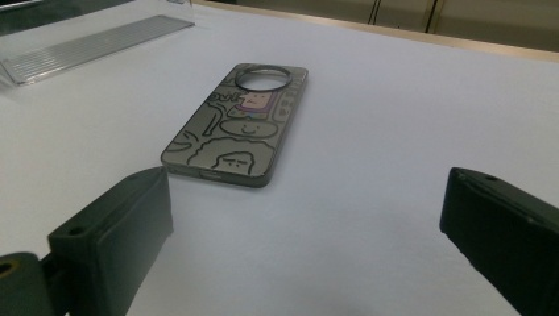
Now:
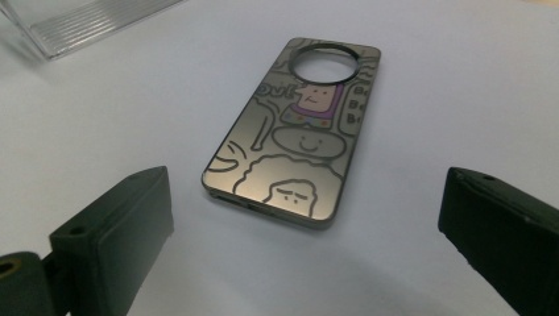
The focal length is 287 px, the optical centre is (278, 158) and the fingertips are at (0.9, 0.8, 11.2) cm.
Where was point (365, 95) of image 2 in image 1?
[294, 97]
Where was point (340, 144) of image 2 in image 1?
[274, 128]
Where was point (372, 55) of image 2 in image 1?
[301, 73]
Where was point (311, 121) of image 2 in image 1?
[251, 115]
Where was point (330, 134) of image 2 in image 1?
[266, 122]
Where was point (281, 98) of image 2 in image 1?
[228, 101]
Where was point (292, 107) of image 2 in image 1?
[236, 107]
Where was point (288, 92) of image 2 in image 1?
[233, 98]
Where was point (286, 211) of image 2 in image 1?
[230, 172]
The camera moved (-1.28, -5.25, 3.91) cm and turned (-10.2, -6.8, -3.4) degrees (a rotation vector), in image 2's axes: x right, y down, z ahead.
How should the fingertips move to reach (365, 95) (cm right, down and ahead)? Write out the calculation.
In image 1: (294, 97)
Lens distortion: small
Without the rotation = (294, 97) rotated by (10.2, 6.8, 3.4) degrees = (336, 42)
Disparity in y = 42 − 95 = -53 px
Pixels from centre = 42 − 158 = -116 px
Depth = (focal length × move down − pixels from centre × move ahead) ÷ disparity = (287 × (-5.25) − (-116) × 3.91) ÷ (-53) = (-1506.75 − (-453.56)) ÷ (-53) = -1053.19 ÷ (-53) = 19.9 cm
Right of the camera = (x − centre x) × depth ÷ focal length = (365 − 278) × 19.9 ÷ 287 = 6.0 cm
Down from the camera = (y − centre y) × depth ÷ focal length = (95 − 158) × 19.9 ÷ 287 = -4.4 cm
From the fingertips = (right, down, depth) − fingertips = (6.0, -4.4, 19.9) − (0.9, 0.8, 11.2) = (5.1, -5.2, 8.7) cm
Between the fingers? no
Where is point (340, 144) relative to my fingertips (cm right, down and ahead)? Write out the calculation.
In image 1: (274, 128)
Lens distortion: small
Without the rotation = (274, 128) rotated by (10.2, 6.8, 3.4) degrees = (312, 75)
Disparity in y = 75 − 144 = -69 px
Pixels from centre = 75 − 158 = -83 px
Depth = (focal length × move down − pixels from centre × move ahead) ÷ disparity = (287 × (-5.25) − (-83) × 3.91) ÷ (-69) = (-1506.75 − (-324.53)) ÷ (-69) = -1182.22 ÷ (-69) = 17.1 cm
Right of the camera = (x − centre x) × depth ÷ focal length = (340 − 278) × 17.1 ÷ 287 = 3.7 cm
Down from the camera = (y − centre y) × depth ÷ focal length = (144 − 158) × 17.1 ÷ 287 = -0.8 cm
From the fingertips = (right, down, depth) − fingertips = (3.7, -0.8, 17.1) − (0.9, 0.8, 11.2) = (2.8, -1.6, 5.9) cm
Between the fingers? no
